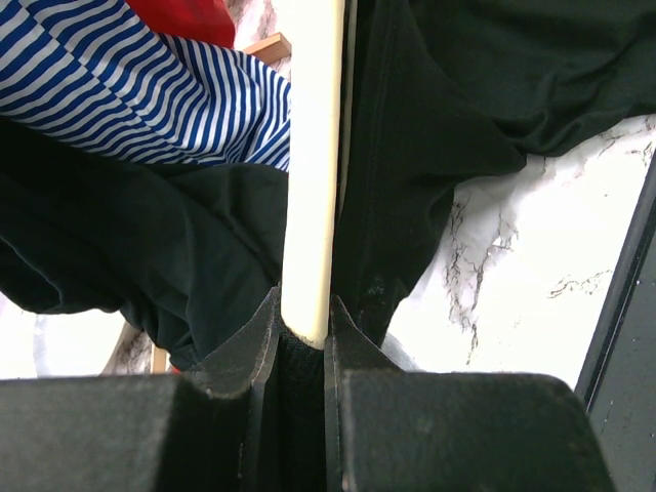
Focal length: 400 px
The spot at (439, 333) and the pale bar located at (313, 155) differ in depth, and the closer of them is the pale bar located at (313, 155).
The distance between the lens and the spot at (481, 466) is 3.0cm.
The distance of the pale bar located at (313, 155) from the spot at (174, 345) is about 30.3cm.
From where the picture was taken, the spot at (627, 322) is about 25.2cm away.
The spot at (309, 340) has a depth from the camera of 9.7cm.
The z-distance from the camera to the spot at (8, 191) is 24.4cm.
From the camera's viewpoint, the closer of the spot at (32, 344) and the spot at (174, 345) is the spot at (174, 345).
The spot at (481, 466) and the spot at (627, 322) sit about 28.6cm from each other.
